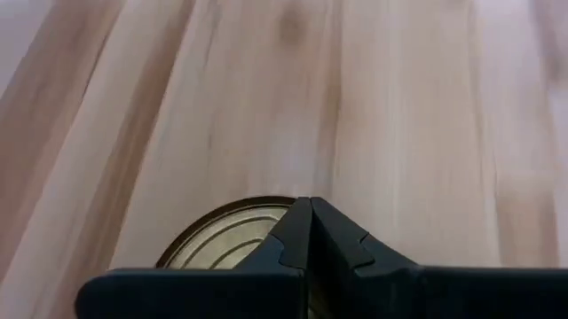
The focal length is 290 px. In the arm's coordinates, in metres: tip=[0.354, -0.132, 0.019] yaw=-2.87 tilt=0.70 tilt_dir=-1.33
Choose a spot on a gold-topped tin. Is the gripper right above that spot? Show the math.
Gold-topped tin: at (222, 244)
Spot straight below the gripper: (305, 223)
Error right in the image ≈ -0.038 m
Error up in the image ≈ -0.010 m
Image right, in the arm's axes = (cos(yaw), sin(yaw)) = (cos(-2.87), sin(-2.87)) = (-0.963, -0.268)
Image up, in the arm's axes = (-sin(yaw), cos(yaw)) = (0.268, -0.963)
Move = error right × image right + error up × image up = -0.038 × (-0.963, -0.268) + (-0.010) × (0.268, -0.963) = (0.034, 0.020) m
Target = tip + move = (0.354, -0.132) + (0.034, 0.020) = (0.388, -0.112) m
Distance to move = √(0.034² + 0.020²) = 0.039 m
Lined up (within 0.02 m)? 0.039 ≥ 0.02, so no
